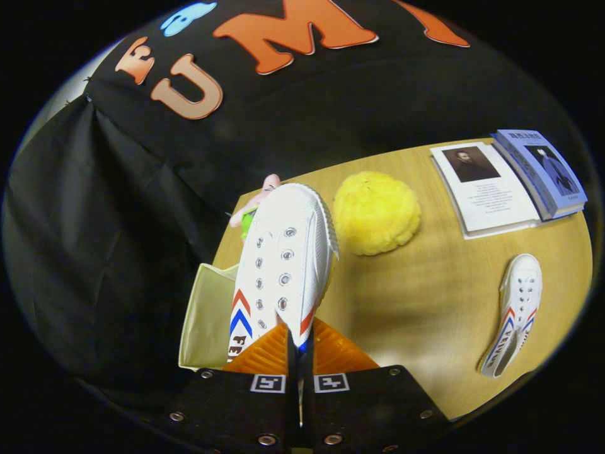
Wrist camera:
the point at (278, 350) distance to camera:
9.2 cm
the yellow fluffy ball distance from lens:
32.8 cm
